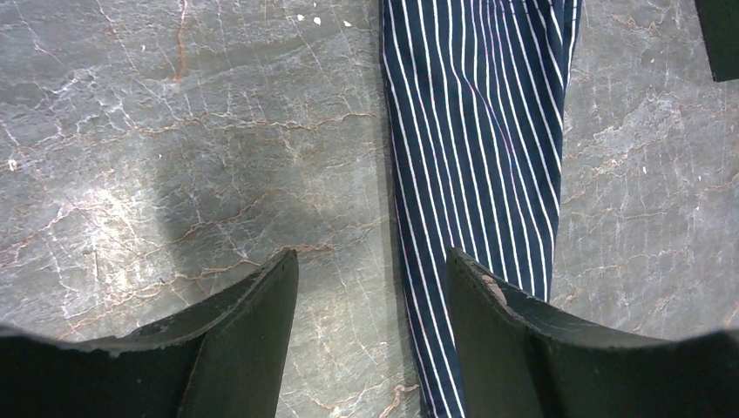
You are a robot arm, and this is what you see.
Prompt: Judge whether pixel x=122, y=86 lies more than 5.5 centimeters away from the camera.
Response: yep

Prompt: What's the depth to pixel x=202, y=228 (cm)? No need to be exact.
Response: roughly 15 centimeters

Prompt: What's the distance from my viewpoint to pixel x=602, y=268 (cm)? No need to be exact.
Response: roughly 26 centimeters

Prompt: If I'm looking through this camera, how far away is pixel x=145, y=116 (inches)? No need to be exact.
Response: roughly 5 inches

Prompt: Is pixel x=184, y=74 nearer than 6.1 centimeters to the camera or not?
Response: nope

